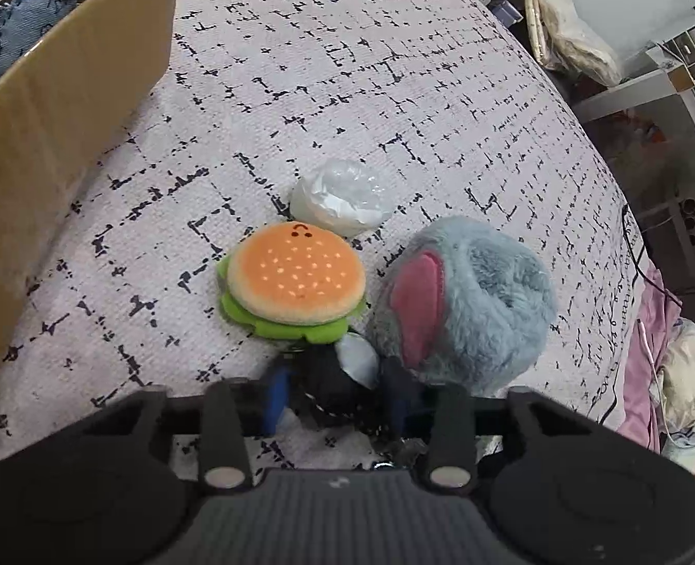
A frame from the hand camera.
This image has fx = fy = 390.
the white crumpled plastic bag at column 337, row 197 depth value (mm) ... 163
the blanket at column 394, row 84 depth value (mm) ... 263
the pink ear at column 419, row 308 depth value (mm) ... 159
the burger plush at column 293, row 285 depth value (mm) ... 149
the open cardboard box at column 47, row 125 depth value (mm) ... 80
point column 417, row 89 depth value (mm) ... 274
